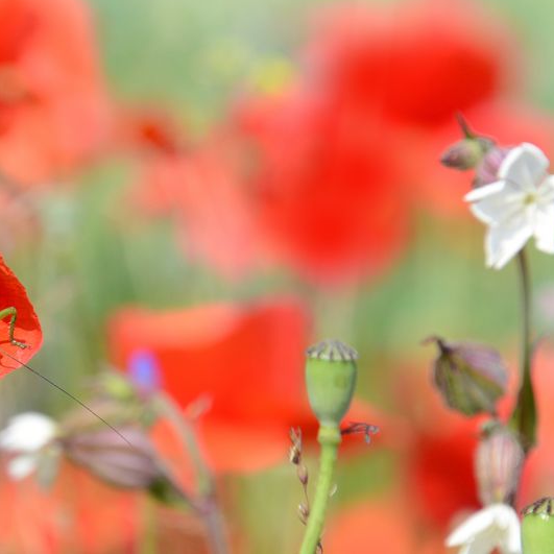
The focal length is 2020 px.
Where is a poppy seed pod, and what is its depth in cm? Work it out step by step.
Position in the image: (330, 380)
Edges: (329, 425), (332, 339)
Size in the image = √((332 − 329)² + (425 − 339)²) = 86 px
Real size ≈ 1.3 cm
Depth = focal length × real size / size in the image = 2020 × 1.3 / 86 = 30.5 cm
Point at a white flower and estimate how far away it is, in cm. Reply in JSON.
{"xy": [526, 203], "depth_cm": 32.2}
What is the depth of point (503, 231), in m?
0.321
